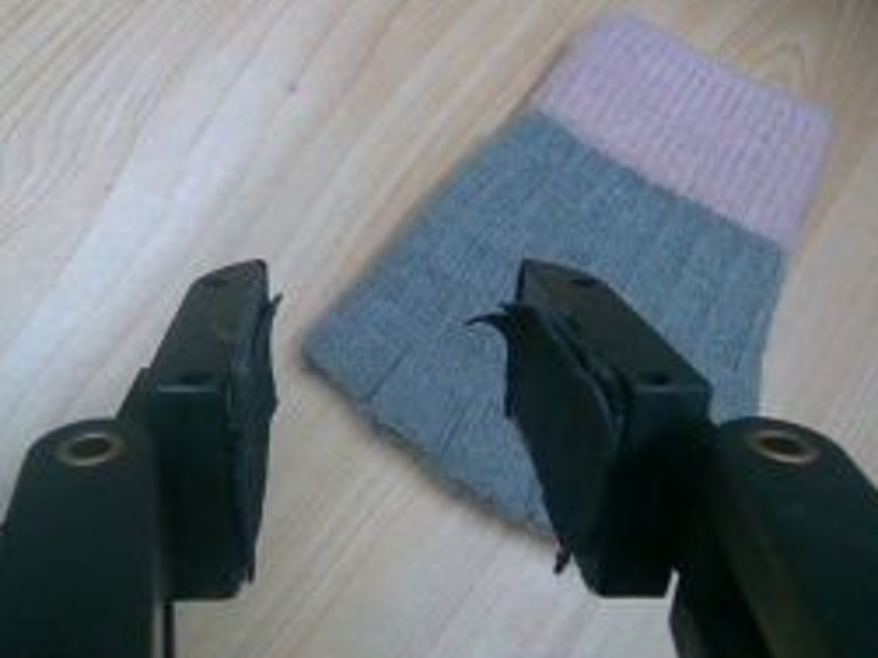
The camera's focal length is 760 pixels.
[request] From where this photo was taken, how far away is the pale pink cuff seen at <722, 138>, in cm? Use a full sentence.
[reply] Relative to the camera, the pale pink cuff seen at <722, 138> sits at a depth of 21.9 centimeters.
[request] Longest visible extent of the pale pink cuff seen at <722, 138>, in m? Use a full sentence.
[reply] The estimate for the length of the pale pink cuff seen at <722, 138> is 0.082 meters.
